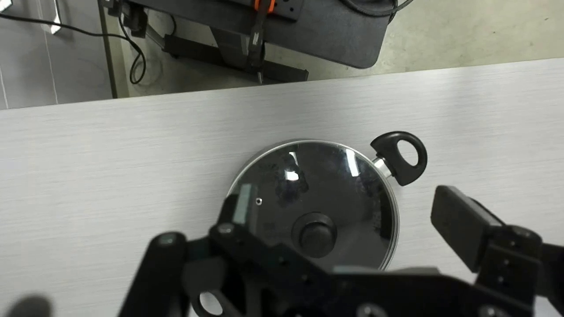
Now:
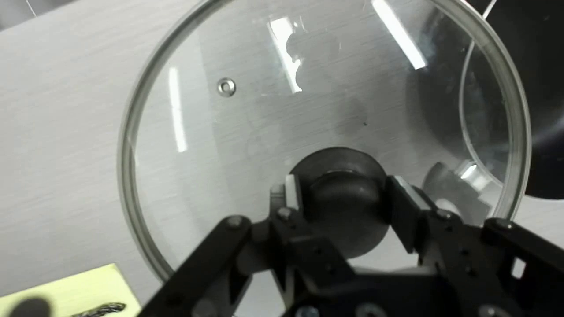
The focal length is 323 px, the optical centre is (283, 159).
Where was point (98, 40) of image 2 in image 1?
[22, 133]
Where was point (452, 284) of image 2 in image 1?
on the gripper
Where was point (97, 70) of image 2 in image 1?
[15, 151]
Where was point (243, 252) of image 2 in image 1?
on the gripper
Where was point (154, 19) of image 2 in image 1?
[65, 129]
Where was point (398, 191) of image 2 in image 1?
on the gripper
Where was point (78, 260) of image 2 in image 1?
out of view
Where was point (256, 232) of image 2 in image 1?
on the gripper
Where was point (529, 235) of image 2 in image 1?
on the gripper
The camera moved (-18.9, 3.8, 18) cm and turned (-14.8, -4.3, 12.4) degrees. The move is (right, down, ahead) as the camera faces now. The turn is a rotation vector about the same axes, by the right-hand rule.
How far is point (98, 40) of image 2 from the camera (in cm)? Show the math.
Match in image 1: (22, 133)
Lens distortion: small
Corrected for the turn = (22, 133) rotated by (14.8, 4.3, -12.4) degrees = (44, 104)
Parallax in y = 104 − 40 = 64 px
Pixels from centre = 104 − 159 = -55 px
Depth = (focal length × move down − pixels from centre × move ahead) ÷ parallax = (323 × 3.8 − (-55) × 18) ÷ 64 = (1227.4 − (-990)) ÷ 64 = 2217.4 ÷ 64 = 34.6 cm
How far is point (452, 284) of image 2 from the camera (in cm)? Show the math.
Match in image 1: it moves with the camera, so can't triangulate
Depth by eye ≈ 8.3 cm
